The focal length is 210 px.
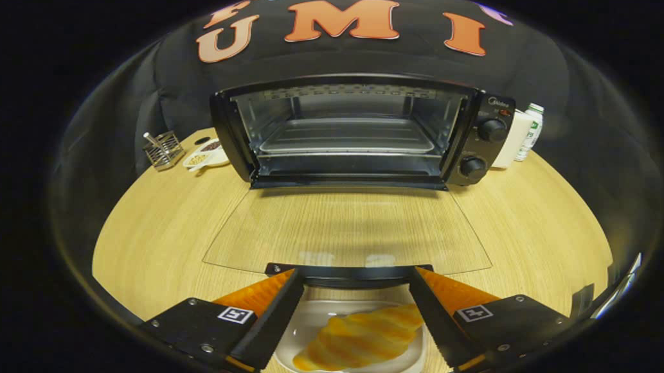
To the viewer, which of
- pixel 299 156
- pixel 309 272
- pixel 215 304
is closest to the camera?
pixel 215 304

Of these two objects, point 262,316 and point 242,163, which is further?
point 242,163

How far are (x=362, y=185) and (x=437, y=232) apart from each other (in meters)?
0.125

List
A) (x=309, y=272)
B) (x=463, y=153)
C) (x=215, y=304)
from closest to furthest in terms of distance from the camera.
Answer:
(x=215, y=304) → (x=309, y=272) → (x=463, y=153)

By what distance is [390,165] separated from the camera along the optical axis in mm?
294

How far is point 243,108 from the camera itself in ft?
0.807

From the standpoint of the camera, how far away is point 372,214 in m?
0.275

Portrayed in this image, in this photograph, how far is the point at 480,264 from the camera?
193mm

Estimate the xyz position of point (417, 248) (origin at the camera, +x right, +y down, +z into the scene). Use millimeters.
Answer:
(101, 85, 225)

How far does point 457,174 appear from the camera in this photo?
25.5 cm

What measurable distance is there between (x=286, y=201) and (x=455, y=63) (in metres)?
0.734

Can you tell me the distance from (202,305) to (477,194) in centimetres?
38.6

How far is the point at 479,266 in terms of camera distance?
0.627ft

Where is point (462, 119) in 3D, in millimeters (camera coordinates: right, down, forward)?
(152, -96, 205)

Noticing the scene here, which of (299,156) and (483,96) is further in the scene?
(299,156)

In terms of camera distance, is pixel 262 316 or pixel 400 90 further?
pixel 400 90

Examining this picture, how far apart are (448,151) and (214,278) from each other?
351mm

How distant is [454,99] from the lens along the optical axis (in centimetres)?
20.2

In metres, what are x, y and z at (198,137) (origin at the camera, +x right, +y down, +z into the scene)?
(-0.455, -0.198, 0.587)

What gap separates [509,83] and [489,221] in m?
0.723

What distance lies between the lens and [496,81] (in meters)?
0.502

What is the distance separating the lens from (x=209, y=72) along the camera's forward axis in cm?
63.9

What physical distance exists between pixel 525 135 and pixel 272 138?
18.40 inches
